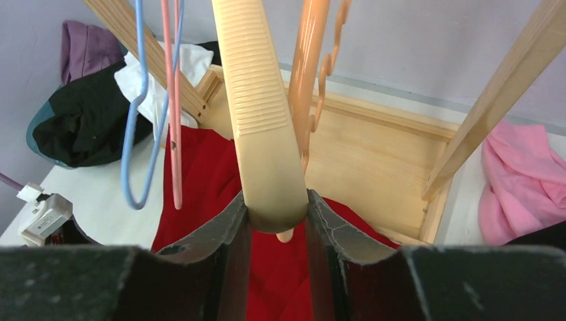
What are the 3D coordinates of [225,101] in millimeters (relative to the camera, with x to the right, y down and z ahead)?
(-136, -147, 705)

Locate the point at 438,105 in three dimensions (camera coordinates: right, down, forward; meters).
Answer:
(0.329, -0.117, 0.600)

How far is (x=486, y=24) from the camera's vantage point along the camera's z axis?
0.43m

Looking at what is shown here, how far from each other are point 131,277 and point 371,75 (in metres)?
0.67

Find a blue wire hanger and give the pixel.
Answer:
[143,67]

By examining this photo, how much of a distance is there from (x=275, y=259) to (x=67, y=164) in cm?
48.0

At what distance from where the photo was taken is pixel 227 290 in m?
0.07

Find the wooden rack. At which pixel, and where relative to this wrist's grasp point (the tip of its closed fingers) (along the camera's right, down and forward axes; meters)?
(374, 160), offset (0.184, -0.018, 0.417)

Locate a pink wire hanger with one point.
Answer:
[175,180]

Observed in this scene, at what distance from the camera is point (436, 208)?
464 millimetres

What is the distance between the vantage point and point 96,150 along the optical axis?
60.2cm

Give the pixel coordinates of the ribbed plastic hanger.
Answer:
[260,114]

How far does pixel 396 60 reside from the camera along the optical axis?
1.866 feet

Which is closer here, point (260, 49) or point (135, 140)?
point (260, 49)

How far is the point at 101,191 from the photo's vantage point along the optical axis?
68.2 centimetres

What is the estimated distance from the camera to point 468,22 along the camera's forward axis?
0.44m

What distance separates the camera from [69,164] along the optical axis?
0.60 m

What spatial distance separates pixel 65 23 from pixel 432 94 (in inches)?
34.75

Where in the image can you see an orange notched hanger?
(310, 67)

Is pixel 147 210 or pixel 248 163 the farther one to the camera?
pixel 147 210

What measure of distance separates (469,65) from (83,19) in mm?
904

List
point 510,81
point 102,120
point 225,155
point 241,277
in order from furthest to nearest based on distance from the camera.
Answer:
point 102,120 → point 225,155 → point 510,81 → point 241,277
